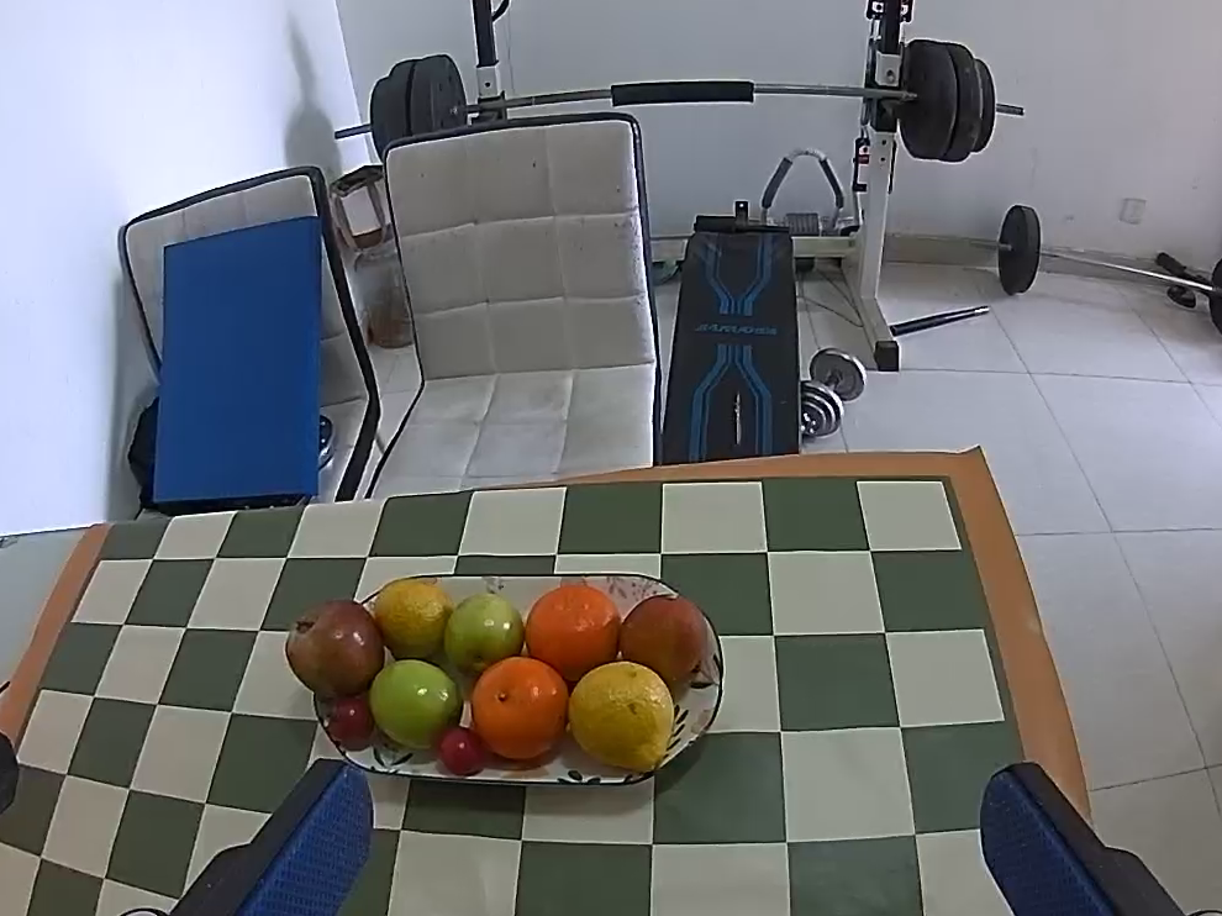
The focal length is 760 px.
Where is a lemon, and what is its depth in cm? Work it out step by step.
Position in the image: (620, 707)
Edge pixels: (569, 702), (673, 726)
Span in the image = sqrt((673 - 569)^2 + (726 - 702)^2) = 107 px
Actual span ≈ 6.2 cm
Depth = focal length * actual span / span in the image = 760 * 6.2 / 107 = 44.0 cm
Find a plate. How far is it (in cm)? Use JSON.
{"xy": [695, 703], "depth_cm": 47.8}
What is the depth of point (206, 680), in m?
0.516
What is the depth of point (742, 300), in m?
1.790
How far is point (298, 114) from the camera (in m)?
1.539
